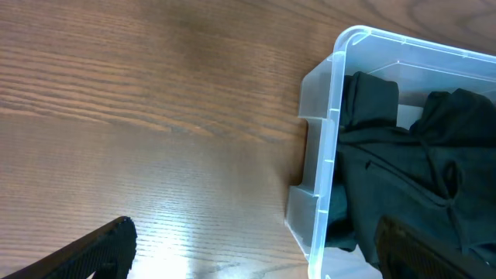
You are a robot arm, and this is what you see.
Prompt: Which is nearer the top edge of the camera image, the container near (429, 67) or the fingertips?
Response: the container near (429, 67)

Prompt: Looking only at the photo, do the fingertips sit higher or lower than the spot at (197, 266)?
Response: higher

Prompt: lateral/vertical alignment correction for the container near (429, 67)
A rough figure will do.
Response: 0.22 m right and 0.02 m up

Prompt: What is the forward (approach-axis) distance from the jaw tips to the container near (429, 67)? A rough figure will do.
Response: 0.24 m

